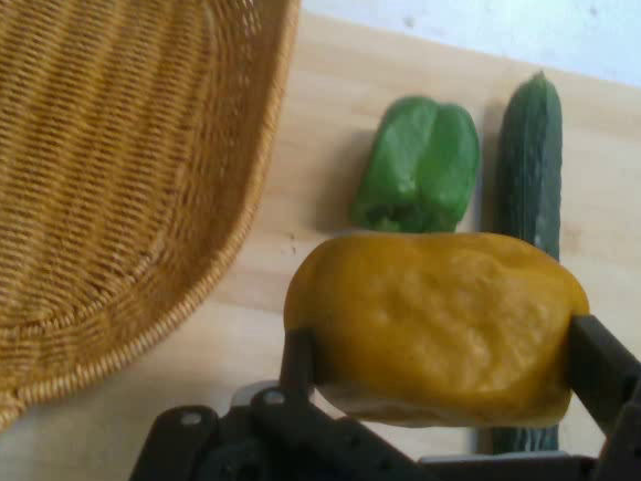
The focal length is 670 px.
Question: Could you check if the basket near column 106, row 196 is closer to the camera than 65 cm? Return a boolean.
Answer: true

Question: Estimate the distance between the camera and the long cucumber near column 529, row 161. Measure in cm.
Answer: 40.6 cm

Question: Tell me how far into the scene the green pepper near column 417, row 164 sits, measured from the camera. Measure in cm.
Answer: 37.2 cm

